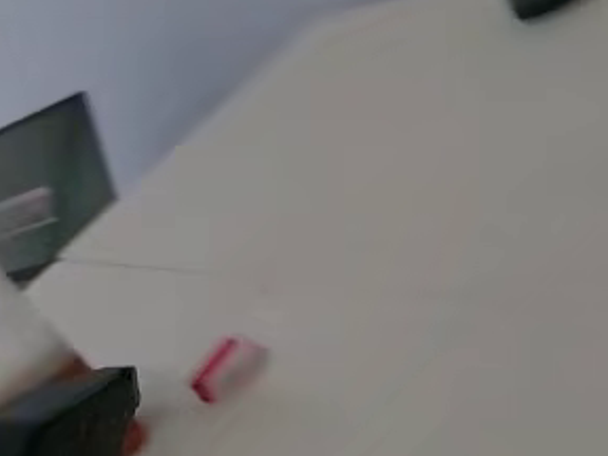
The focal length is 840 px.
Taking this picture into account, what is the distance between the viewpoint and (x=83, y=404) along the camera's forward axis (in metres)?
0.084

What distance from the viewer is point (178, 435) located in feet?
1.365

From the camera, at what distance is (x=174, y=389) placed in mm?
456

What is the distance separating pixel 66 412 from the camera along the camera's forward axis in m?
0.079
